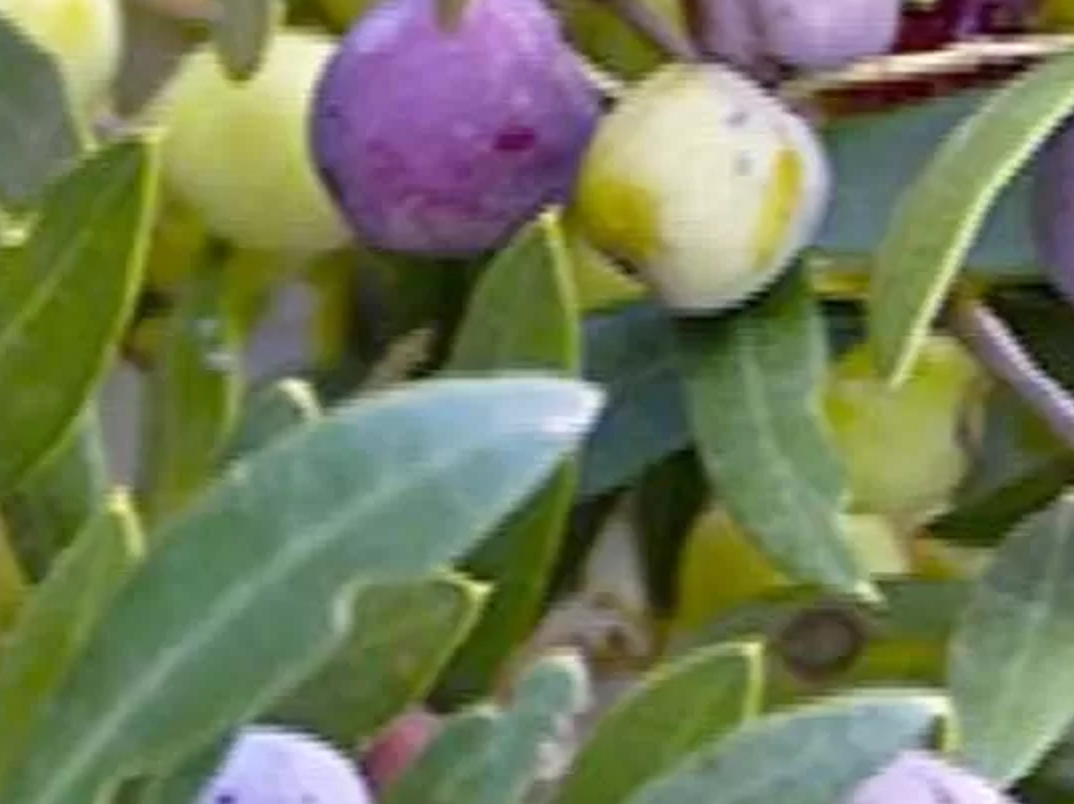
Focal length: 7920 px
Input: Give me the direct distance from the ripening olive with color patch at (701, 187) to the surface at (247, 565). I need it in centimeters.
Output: 5
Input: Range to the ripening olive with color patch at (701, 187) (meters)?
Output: 0.47
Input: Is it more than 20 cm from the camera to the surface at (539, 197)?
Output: yep
